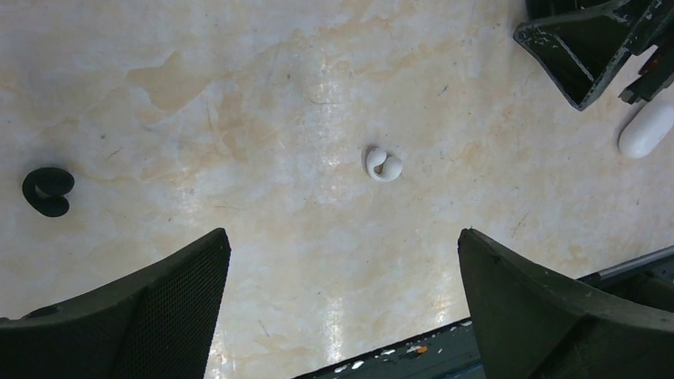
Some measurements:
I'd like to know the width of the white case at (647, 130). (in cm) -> I'd put it at 3.6 cm.
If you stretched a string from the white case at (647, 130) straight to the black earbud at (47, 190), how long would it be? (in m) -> ~0.500 m
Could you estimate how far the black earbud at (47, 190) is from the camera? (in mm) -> Estimated at 201 mm.
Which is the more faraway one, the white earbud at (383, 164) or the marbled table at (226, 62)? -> The white earbud is farther.
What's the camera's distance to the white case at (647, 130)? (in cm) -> I'd estimate 39.0 cm.
